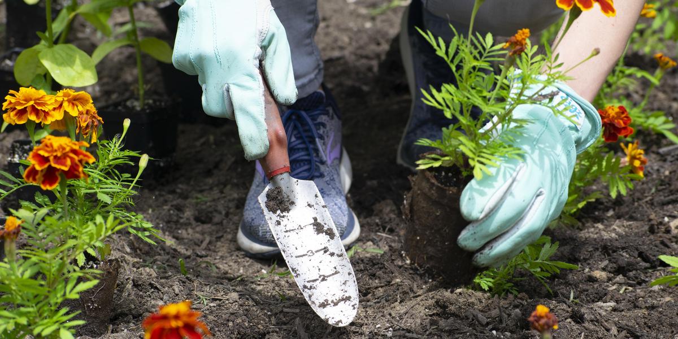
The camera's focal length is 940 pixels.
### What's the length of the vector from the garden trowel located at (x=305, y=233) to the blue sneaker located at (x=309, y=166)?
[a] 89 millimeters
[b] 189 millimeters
[b]

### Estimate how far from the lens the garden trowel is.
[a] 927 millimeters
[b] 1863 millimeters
[a]

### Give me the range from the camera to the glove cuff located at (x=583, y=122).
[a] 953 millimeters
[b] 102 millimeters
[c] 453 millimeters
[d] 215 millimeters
[a]

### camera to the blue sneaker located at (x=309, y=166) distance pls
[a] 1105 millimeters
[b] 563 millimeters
[a]

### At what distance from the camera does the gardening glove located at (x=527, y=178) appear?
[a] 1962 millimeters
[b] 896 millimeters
[b]

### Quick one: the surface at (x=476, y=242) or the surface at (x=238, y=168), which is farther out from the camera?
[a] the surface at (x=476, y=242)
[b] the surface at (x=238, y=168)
[b]

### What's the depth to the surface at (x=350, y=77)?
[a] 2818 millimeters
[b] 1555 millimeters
[b]

